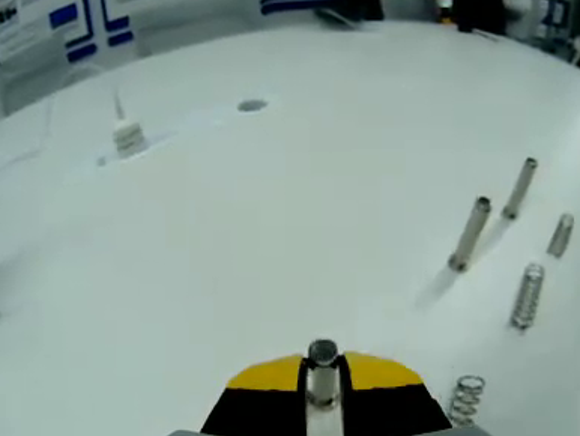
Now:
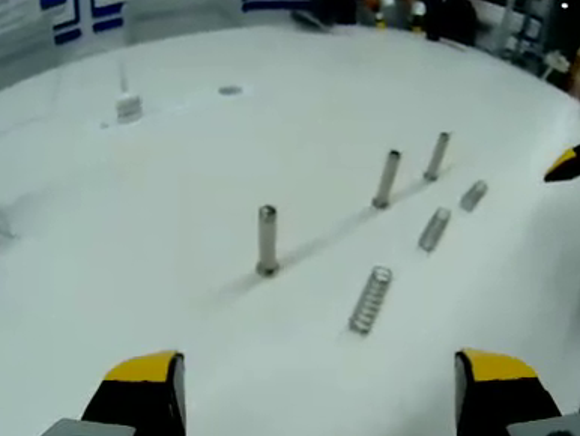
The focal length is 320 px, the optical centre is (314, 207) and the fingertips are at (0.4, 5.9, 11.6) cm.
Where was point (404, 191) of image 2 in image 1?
[485, 242]
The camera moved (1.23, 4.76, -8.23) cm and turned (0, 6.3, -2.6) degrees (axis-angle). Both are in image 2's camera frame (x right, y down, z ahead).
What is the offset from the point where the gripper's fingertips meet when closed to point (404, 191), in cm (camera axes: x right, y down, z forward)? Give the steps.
Match in image 1: (485, 242)
Lens distortion: noticeable, but triangulation still works here
Without the rotation = (485, 242) rotated by (0, -6.3, 2.6) degrees = (440, 247)
Disparity in y = 247 − 191 = 56 px
Pixels from centre = 247 − 207 = 40 px
Depth = (focal length × move down − pixels from centre × move ahead) ÷ disparity = (320 × 4.76 − 40 × (-8.23)) ÷ 56 = (1523.2 − (-329.2)) ÷ 56 = 1852.4 ÷ 56 = 33.1 cm
Right of the camera ≈ 9.6 cm
Down from the camera ≈ -1.7 cm
From the fingertips = (right, down, depth) − fingertips = (9.6, -1.7, 33.1) − (0.4, 5.9, 11.6) = (9.2, -7.6, 21.5) cm
Would closing now pinch that exact spot? no
